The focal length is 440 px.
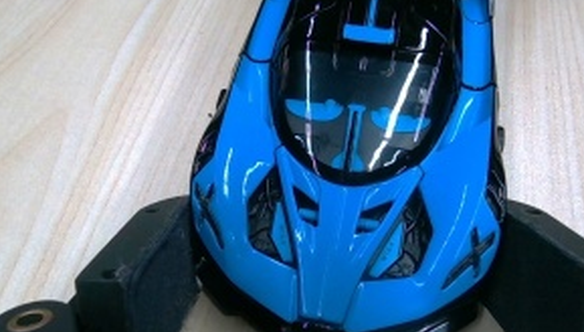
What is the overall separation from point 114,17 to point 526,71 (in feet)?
0.46

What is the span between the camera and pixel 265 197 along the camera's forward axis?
8.2 centimetres

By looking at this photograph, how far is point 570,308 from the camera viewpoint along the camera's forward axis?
0.211 feet

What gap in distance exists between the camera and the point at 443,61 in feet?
0.29

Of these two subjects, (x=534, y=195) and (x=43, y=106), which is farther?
(x=43, y=106)

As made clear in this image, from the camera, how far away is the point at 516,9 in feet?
0.49

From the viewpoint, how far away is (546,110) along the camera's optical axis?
0.13 metres

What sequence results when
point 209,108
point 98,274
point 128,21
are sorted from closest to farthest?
point 98,274, point 209,108, point 128,21

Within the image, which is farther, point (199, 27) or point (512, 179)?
point (199, 27)

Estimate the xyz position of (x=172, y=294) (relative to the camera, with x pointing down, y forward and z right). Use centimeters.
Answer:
(2.3, 7.8, -2.1)

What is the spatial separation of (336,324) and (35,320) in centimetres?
5.2

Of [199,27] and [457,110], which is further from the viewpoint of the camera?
[199,27]

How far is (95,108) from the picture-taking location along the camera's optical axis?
13.7 centimetres

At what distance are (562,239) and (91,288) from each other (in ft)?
0.24

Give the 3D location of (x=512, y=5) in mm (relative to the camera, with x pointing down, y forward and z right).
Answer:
(-55, 152, 75)

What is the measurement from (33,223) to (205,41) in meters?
0.08

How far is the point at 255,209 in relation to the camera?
0.08 meters

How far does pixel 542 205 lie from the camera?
112 mm

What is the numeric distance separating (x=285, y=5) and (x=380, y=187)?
4.5 cm

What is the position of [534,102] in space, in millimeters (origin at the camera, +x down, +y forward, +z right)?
(-19, 130, 72)

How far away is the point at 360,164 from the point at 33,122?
0.11m

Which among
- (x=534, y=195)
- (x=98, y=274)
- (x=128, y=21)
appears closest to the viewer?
(x=98, y=274)

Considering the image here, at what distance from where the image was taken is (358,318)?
85 millimetres
